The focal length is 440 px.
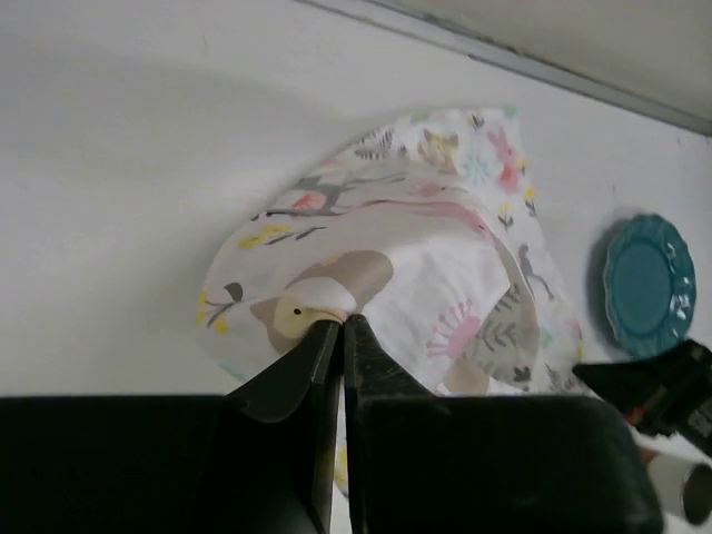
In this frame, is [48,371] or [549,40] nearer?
[48,371]

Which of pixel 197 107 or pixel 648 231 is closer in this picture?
pixel 197 107

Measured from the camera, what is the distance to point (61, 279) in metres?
0.320

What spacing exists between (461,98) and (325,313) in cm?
41.1

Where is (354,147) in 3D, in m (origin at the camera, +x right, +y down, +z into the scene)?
(-0.005, -0.122, 0.421)

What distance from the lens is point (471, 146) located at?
1.588 ft

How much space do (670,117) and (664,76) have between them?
0.263 ft

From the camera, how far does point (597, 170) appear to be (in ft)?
1.882

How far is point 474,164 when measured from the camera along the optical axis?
0.486 metres

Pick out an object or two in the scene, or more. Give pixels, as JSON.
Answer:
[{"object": "placemat", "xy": [412, 267]}]

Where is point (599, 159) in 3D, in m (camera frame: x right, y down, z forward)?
(0.320, -0.151, 0.576)

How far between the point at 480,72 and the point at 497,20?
0.060 m

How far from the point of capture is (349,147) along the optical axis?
42.0 centimetres

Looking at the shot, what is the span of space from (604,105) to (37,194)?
652 millimetres

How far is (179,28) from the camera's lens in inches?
14.10

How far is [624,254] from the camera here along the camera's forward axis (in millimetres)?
577

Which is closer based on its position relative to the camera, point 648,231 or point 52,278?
point 52,278

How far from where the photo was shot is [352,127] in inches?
16.63
